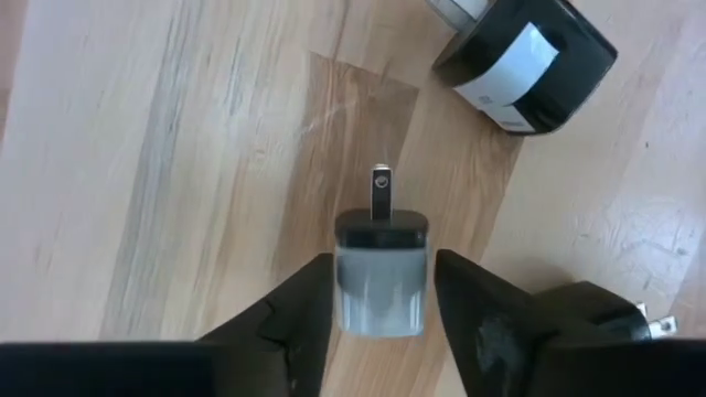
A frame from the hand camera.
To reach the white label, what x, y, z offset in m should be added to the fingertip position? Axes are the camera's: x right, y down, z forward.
[0.037, -0.058, -0.012]
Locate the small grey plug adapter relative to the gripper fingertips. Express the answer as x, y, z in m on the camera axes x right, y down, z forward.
[-0.003, 0.003, -0.007]
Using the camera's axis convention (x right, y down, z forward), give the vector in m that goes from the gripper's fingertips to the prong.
[-0.002, -0.022, 0.000]
